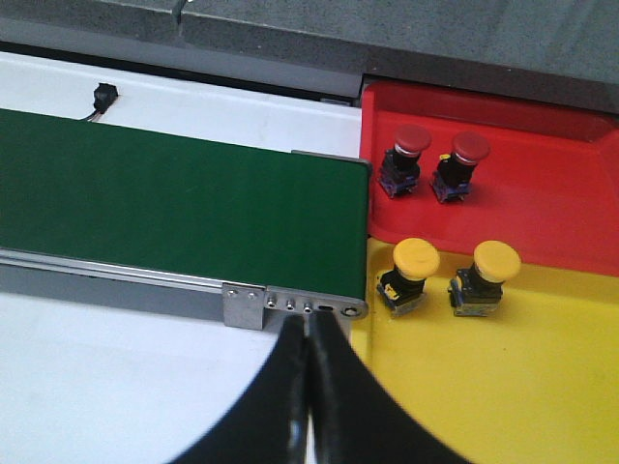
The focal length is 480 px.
Vertical direction of the yellow button seen at (416, 256) from the yellow tray seen at (515, 386) in the frame: up
The red button seen at (413, 139) is the target; the vertical direction the yellow tray seen at (515, 386) needs to travel in the image is up.
Carrying the red tray seen at (545, 195) to the yellow button seen at (416, 256) means a horizontal move to the left in the frame.
Compared with the yellow button seen at (416, 256), the yellow tray seen at (515, 386) sits to the right in the photo.
Compared with the yellow tray seen at (515, 386), the red button seen at (413, 139) sits to the left in the photo.
